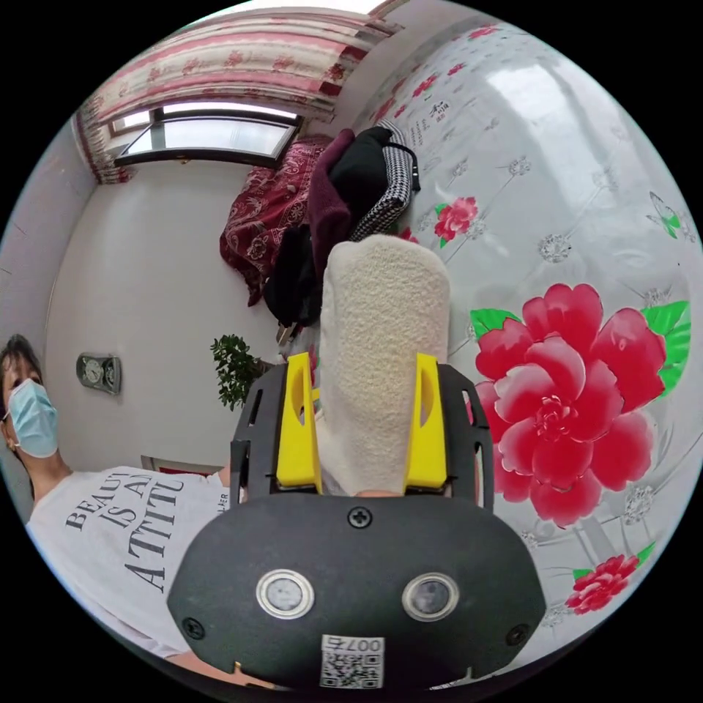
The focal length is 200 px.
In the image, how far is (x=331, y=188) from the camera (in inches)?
12.35

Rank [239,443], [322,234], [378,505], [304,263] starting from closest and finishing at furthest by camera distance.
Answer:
1. [378,505]
2. [239,443]
3. [322,234]
4. [304,263]

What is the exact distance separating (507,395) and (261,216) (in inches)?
52.32

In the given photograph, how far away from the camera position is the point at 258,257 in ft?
3.393

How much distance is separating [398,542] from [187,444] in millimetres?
1761

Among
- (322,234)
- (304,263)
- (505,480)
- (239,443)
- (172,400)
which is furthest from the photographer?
(172,400)

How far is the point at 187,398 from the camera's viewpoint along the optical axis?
1163 mm

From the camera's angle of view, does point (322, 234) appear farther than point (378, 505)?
Yes

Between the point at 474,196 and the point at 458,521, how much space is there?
0.349 m

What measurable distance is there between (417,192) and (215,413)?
1623mm

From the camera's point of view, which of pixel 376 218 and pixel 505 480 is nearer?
pixel 505 480

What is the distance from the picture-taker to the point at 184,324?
1.141 m

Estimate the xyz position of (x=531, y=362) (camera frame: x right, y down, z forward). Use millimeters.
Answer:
(160, 3, 143)

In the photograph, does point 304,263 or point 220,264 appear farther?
point 220,264

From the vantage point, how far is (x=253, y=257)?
1.033 m

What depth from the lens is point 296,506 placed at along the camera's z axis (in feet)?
0.153

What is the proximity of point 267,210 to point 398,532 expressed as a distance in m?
1.368

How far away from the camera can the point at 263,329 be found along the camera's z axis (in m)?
1.374

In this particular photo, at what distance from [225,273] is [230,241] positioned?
0.311m

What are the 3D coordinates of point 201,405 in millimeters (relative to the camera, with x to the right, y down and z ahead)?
(-1079, 328, 1207)

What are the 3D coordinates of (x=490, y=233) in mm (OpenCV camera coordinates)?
(167, -153, 189)

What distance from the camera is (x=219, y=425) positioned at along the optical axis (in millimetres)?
1264

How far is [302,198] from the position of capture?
3.092 feet
